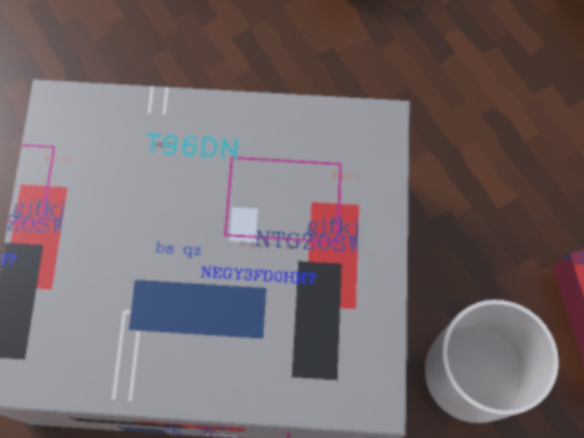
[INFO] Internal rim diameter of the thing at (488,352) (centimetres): 5.1
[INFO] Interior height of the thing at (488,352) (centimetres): 5.1
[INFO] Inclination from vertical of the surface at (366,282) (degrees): 90
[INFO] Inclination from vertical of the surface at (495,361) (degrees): 90
